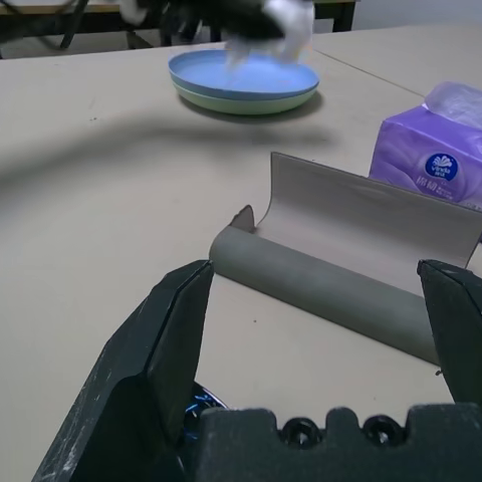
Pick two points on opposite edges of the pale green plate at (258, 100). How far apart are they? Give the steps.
Actual size ~ 14.4 cm
Endpoints: (183, 97), (304, 103)
Apparent size = sqrt((304 - 183)**2 + (103 - 97)**2) = 121 px
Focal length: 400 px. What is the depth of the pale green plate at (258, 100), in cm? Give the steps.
Depth = focal length * actual size / apparent size = 400 * 14.4 / 121 = 47.6 cm
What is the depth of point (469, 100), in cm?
32.2
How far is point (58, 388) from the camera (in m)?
0.187
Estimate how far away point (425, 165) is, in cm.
31.5
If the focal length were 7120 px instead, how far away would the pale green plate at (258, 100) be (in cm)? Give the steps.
Depth = focal length * actual size / apparent size = 7120 * 14.4 / 121 = 847.3 cm
